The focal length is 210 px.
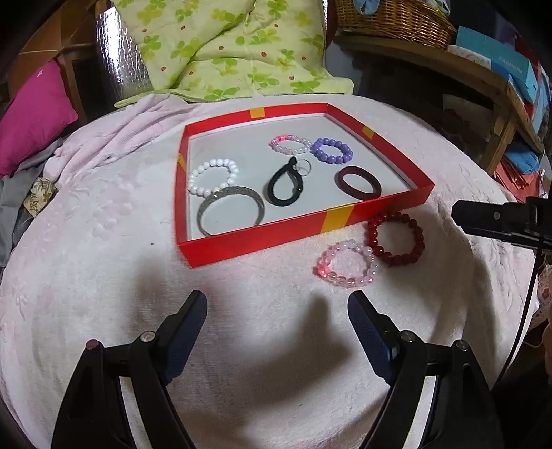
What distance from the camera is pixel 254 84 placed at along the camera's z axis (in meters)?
0.561

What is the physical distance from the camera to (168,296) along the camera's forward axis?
15.0 centimetres

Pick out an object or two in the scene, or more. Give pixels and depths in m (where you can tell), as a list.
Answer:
- shallow red box (255, 238): 0.155 m
- pink blanket (103, 262): 0.168 m
- small ring (284, 186)

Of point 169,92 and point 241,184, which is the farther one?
point 169,92

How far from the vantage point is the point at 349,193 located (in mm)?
205

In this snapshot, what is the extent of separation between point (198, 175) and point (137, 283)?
0.144 meters

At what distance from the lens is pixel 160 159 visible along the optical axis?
0.286 meters

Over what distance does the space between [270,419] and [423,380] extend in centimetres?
9.9

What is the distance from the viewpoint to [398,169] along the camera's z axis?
0.765ft

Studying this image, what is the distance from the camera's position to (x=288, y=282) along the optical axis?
0.154 metres

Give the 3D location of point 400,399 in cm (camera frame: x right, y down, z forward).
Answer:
(3.6, 4.7, 4.0)

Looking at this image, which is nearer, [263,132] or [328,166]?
[328,166]

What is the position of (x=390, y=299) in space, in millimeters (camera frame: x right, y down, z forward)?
(88, 48, 140)

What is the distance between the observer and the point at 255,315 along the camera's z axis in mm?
140

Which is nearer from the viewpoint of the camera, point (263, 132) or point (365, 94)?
point (263, 132)

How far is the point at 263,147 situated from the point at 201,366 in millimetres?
261

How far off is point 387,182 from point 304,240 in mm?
138

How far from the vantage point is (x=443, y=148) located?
13.00 inches
